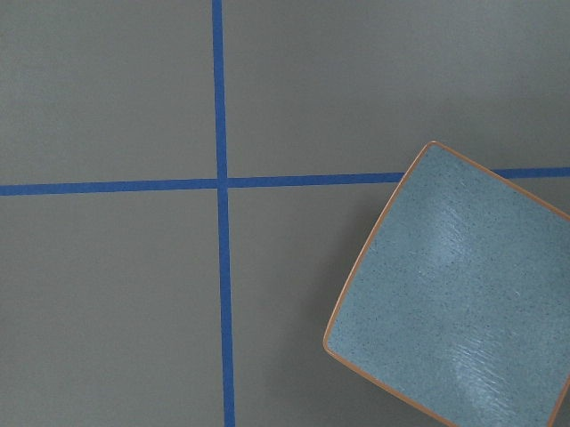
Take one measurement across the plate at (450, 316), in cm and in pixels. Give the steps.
Real size ≈ 21.3 cm
Edges: (417, 408), (534, 196)
Size in pixels = √((534 - 417)² + (408 - 196)²) = 242 px
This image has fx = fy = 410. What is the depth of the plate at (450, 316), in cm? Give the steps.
Depth = focal length · real size / size in pixels = 410 · 21.3 / 242 = 36.1 cm
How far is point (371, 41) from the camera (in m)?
0.439
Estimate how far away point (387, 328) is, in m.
0.359
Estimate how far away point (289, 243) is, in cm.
41.4
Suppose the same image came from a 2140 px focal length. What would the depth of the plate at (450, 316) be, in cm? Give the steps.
Depth = focal length · real size / size in pixels = 2140 · 21.3 / 242 = 188.4 cm
